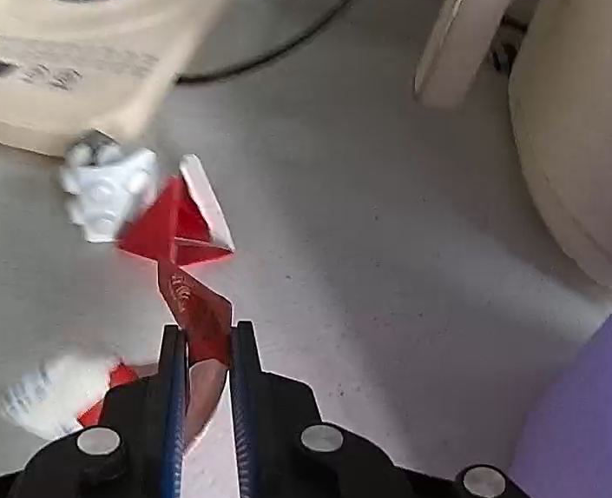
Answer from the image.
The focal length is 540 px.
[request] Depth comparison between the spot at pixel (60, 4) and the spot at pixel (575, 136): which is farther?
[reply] the spot at pixel (60, 4)
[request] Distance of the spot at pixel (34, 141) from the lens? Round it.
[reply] 20 centimeters
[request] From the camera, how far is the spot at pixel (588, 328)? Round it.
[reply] 22 centimeters
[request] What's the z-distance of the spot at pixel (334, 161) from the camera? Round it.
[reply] 25 centimeters
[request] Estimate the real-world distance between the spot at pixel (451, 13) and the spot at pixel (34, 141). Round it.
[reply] 20 centimeters
